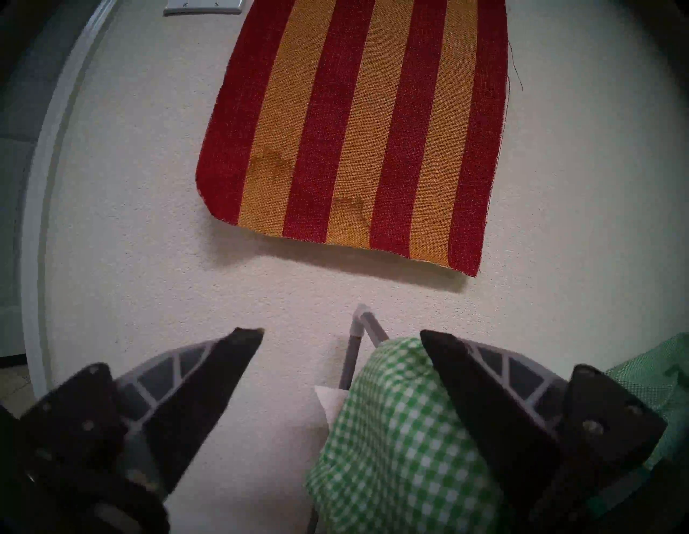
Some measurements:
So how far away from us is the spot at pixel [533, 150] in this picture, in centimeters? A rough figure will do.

about 33 cm

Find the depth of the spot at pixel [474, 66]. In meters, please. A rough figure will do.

about 0.30 m

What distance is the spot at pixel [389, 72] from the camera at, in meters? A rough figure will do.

about 0.29 m

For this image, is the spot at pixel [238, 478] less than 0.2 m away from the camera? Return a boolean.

false

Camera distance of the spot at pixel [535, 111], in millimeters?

about 327 mm

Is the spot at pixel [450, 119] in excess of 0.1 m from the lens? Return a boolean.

true

